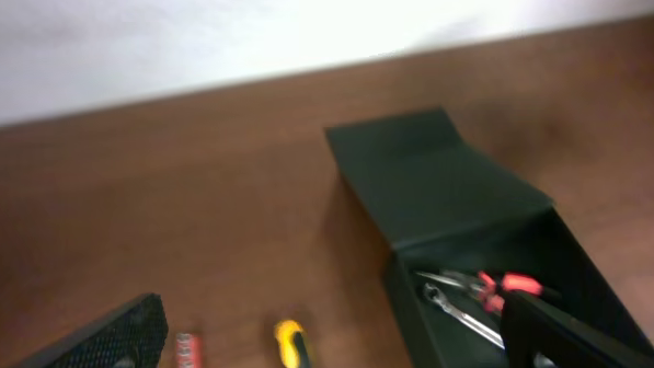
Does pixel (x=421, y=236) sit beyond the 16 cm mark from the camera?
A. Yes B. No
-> A
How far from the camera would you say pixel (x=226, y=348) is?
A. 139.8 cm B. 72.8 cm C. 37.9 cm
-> C
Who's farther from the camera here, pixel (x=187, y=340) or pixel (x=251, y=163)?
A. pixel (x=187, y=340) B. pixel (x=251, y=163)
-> B
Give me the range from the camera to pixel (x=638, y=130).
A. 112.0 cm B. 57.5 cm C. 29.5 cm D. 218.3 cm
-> B
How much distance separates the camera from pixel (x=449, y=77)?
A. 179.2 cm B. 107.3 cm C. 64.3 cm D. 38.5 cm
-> C
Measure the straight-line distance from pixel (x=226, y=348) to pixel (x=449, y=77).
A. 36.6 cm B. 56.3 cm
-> B
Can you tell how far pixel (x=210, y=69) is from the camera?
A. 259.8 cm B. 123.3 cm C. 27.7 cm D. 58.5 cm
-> D
